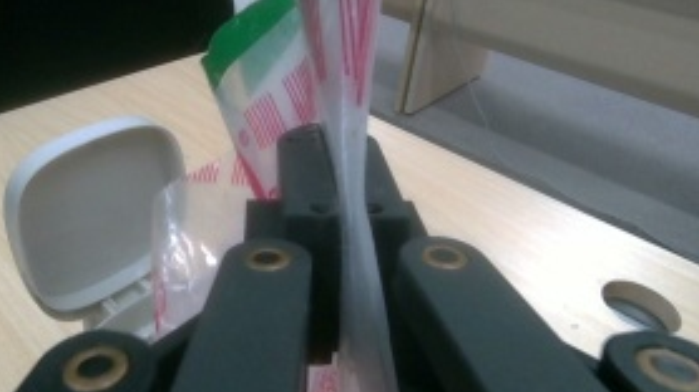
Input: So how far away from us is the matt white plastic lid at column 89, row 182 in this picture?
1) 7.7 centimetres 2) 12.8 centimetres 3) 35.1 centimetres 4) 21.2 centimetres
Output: 4
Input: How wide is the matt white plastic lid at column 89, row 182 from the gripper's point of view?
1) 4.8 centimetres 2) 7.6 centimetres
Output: 2
